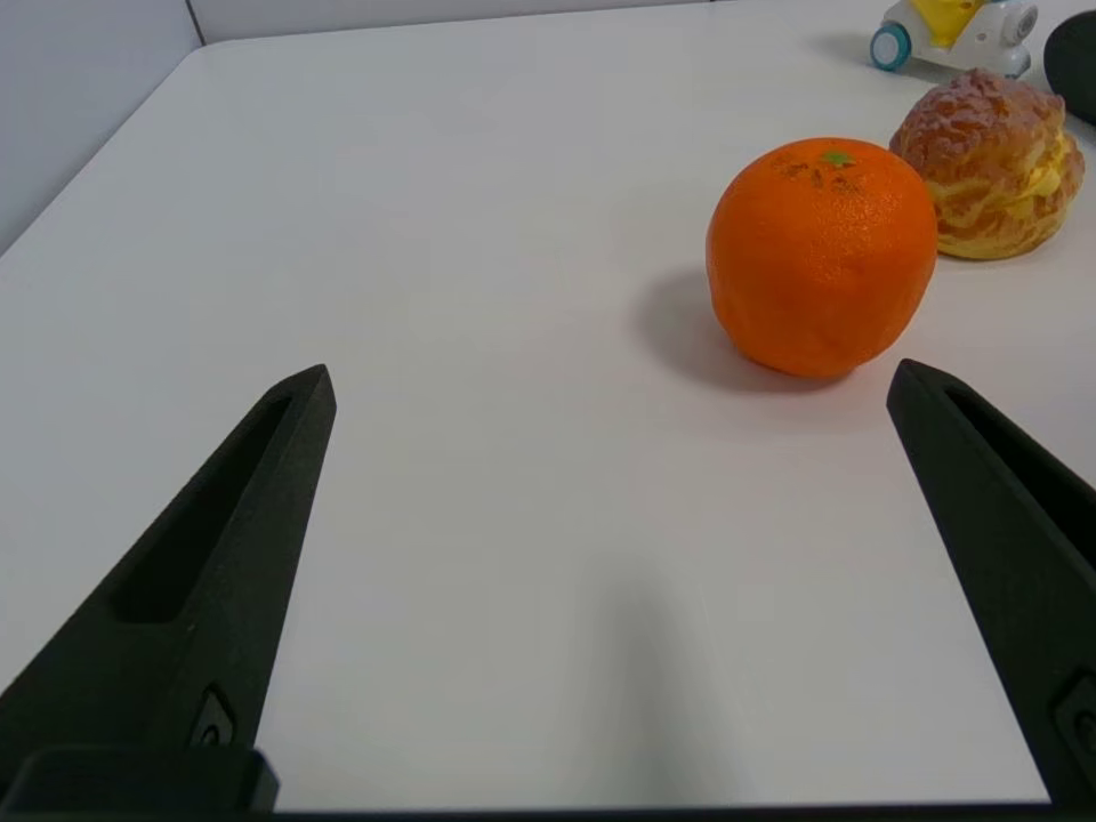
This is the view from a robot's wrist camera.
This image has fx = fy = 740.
(1) is the round orange fruit located at (x=821, y=232) thinner than 0.04 meters across
(Y/N)
Solution: N.
(2) What's the 3D distance the yellow-brown pastry located at (x=983, y=140) to the round orange fruit located at (x=821, y=232)?
Solution: 0.122 meters.
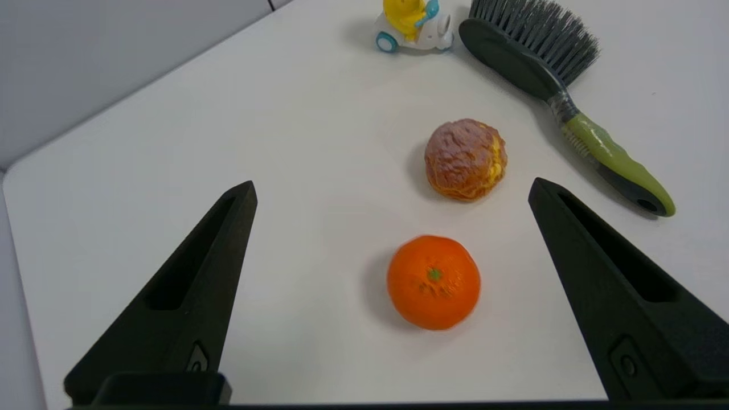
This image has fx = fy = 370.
(3) What's the 3D distance the round orange fruit located at (x=434, y=278) to the yellow-brown pastry located at (x=467, y=146)?
Solution: 0.121 meters.
